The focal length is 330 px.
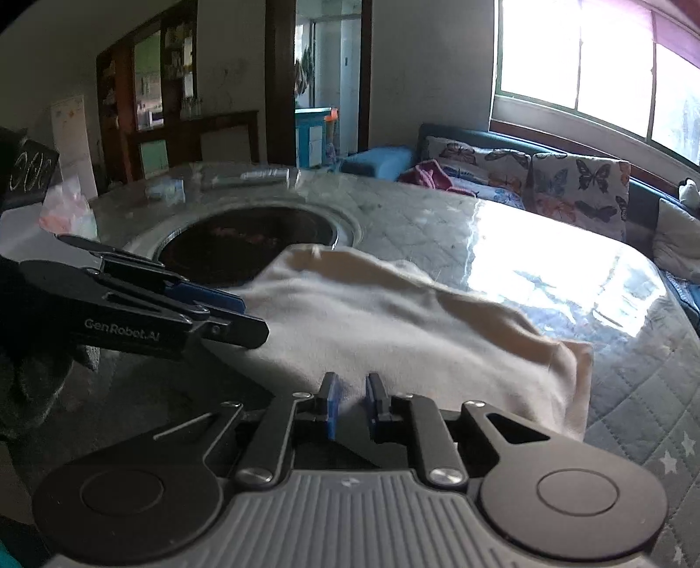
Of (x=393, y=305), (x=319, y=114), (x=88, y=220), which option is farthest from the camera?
(x=319, y=114)

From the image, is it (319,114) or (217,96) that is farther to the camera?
(319,114)

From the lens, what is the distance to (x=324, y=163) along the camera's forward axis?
357.1 cm

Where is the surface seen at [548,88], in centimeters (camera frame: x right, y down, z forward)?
(157.2, -171.5, 179.3)

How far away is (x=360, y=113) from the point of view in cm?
192.4

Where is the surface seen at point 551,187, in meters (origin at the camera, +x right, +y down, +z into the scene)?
(1.090, -0.633, 1.440)

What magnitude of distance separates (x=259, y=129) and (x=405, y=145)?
3.905ft

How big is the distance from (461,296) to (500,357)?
5.5 cm

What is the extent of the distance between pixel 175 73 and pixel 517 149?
3251mm

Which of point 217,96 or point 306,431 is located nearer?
point 306,431

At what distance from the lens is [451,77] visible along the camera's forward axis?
5.118ft

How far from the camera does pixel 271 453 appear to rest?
6.3 cm

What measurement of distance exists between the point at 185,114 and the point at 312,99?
1949mm

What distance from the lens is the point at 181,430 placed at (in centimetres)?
7.1

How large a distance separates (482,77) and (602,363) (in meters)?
1.981

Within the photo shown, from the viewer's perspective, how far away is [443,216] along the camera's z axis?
18.28 inches

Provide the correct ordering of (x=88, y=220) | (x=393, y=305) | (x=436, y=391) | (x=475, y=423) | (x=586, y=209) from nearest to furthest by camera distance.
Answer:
(x=475, y=423) → (x=436, y=391) → (x=393, y=305) → (x=88, y=220) → (x=586, y=209)

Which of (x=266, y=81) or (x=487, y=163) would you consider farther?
(x=266, y=81)

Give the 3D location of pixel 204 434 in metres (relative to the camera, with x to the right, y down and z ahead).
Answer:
(-0.035, 0.032, 0.068)

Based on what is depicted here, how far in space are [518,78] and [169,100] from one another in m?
3.283

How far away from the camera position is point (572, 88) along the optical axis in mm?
1691

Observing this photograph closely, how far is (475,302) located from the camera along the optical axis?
22.5 cm

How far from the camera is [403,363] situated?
167 mm
